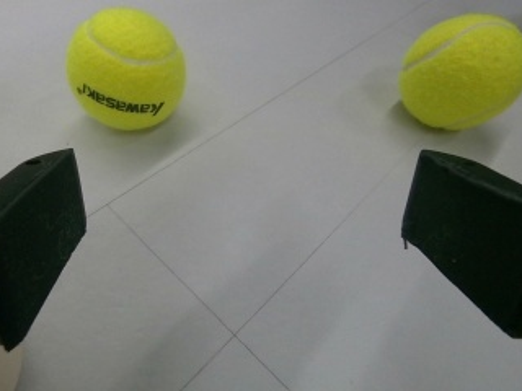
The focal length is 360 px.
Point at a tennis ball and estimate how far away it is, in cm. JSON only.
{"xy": [467, 59], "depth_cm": 19.1}
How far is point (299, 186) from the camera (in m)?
0.196
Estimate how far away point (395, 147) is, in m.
0.223
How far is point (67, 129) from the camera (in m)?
0.213
